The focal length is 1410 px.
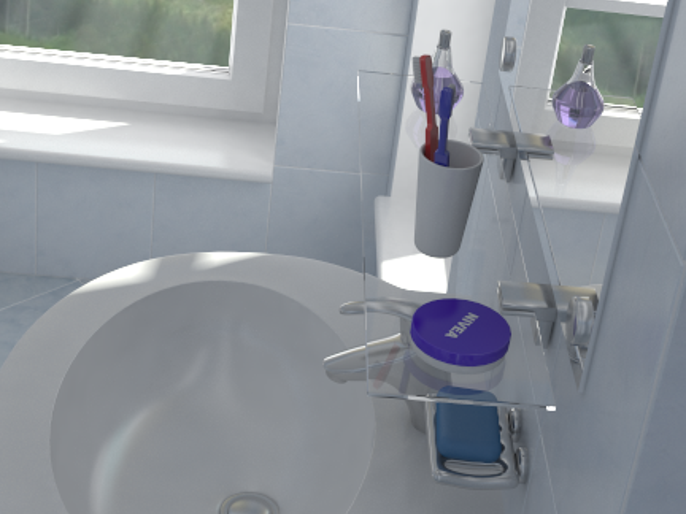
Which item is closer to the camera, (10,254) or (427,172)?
(427,172)

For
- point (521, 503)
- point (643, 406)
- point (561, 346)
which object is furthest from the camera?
point (521, 503)

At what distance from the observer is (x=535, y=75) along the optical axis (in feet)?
4.59

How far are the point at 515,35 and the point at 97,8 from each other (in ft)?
5.70

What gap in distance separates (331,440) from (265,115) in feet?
5.58

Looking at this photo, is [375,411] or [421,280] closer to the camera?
[421,280]

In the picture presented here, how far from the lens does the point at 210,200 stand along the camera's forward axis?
3107 mm

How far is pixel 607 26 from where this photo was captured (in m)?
1.11

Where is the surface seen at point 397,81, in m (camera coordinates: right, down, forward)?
(0.06, -0.20, 1.62)

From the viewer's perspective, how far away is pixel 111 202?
10.2 feet

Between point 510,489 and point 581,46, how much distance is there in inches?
17.7

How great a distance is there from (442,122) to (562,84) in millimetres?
136

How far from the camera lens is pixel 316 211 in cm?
312

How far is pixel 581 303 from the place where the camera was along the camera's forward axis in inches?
43.6

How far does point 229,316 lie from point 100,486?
0.28 metres

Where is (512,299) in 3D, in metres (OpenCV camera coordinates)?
(0.15, 0.04, 1.23)

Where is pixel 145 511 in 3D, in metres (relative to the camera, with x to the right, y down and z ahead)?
(-0.21, 0.27, 1.54)

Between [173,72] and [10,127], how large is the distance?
1.23 ft

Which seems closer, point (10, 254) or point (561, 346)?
point (561, 346)

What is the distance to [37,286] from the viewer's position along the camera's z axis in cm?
317

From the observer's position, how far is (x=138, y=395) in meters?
1.67

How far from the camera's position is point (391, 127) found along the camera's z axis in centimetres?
151

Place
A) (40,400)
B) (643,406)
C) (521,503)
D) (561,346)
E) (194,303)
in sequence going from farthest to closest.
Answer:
1. (194,303)
2. (40,400)
3. (521,503)
4. (561,346)
5. (643,406)
